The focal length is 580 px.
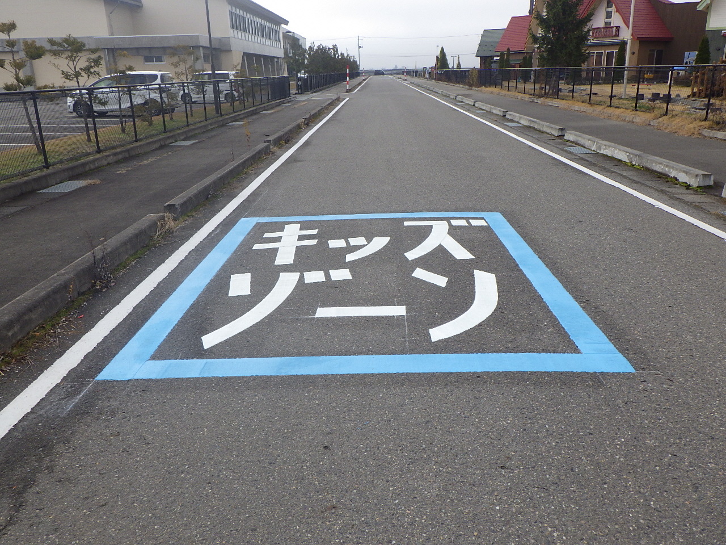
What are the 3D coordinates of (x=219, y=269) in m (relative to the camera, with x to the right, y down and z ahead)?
(-1.26, -0.02, 5.06)

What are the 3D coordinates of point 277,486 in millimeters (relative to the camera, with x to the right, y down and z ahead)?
(-363, 909, 2443)

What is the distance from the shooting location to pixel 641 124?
15.9m

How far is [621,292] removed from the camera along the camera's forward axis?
436cm

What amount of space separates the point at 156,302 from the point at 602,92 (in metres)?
22.6

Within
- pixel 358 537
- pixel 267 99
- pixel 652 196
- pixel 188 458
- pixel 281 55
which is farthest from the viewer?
pixel 281 55

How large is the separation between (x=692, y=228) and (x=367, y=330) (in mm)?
4130

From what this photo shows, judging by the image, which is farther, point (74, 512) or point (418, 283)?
point (418, 283)

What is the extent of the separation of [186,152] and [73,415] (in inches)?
403

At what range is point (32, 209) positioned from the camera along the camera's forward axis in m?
7.49

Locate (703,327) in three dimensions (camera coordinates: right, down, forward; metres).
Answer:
(2.23, 0.36, 3.77)

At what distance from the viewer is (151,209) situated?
23.7ft

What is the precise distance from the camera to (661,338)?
3631 mm

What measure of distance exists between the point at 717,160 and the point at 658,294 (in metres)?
7.16

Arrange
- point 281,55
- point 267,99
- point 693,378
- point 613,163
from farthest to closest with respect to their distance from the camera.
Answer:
1. point 281,55
2. point 267,99
3. point 613,163
4. point 693,378

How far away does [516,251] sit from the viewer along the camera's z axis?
534 centimetres

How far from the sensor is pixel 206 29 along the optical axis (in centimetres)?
4925

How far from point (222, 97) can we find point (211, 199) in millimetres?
16025

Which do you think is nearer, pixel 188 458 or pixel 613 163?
pixel 188 458

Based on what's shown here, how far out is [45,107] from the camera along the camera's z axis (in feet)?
32.5

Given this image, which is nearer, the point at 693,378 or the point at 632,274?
the point at 693,378

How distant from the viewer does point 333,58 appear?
7875 cm

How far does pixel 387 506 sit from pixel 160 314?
2.52 meters
